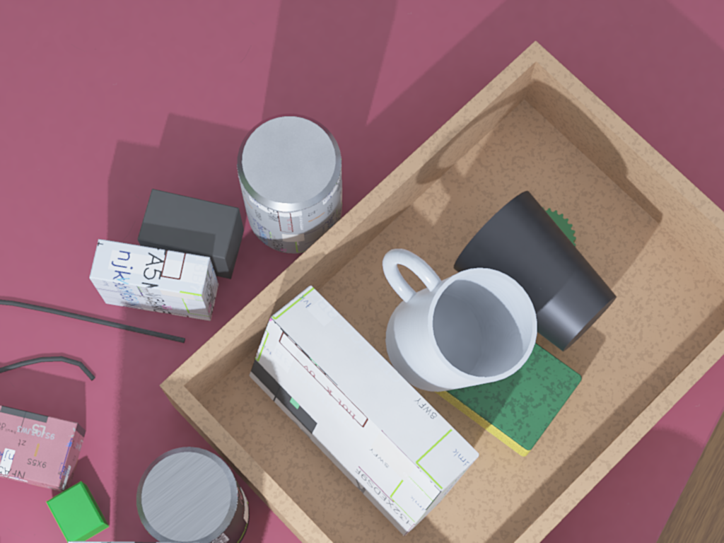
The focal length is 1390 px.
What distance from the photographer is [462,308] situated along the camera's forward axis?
1.014 m

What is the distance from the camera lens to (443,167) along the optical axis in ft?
3.524

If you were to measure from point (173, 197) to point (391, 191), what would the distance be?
162 mm

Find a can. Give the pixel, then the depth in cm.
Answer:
[191, 499], 90.2 cm

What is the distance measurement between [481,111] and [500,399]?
8.39 inches

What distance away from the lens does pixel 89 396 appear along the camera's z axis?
104.4 centimetres

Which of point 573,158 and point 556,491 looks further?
point 573,158

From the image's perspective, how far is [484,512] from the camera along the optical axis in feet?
3.343

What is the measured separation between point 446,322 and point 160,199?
0.230 m

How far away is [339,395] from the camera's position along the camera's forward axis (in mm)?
943

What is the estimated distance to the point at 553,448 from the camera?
1.033 meters

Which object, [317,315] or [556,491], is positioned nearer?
[317,315]

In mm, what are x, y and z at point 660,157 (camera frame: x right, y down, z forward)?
(220, -84, 1021)

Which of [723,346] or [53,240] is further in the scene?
[53,240]

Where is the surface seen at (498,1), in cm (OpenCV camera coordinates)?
(11.2, -22.2, 113.9)

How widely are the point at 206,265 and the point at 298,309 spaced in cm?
8.4

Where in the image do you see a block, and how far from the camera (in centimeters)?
[77, 513], 99.4 centimeters

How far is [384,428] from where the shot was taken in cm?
93.0

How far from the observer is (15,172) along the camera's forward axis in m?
1.093
